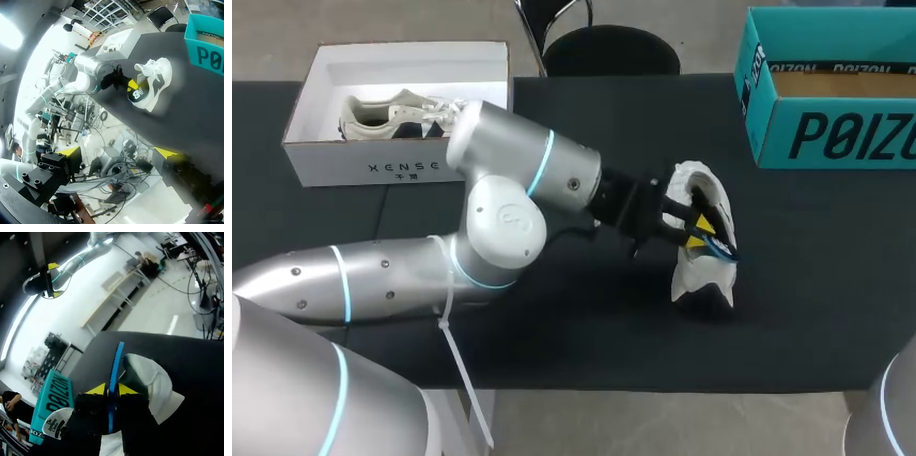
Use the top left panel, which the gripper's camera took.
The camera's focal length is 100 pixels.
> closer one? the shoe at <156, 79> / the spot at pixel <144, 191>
The shoe at <156, 79> is closer.
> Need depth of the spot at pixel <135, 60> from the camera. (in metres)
About 0.583 metres.
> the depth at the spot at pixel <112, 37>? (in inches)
Close to 30.7 inches.
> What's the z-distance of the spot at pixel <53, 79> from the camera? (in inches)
The depth is 145.5 inches.
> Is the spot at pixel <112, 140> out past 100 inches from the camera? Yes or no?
no
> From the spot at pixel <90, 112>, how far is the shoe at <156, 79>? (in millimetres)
I'd say 1975 millimetres.
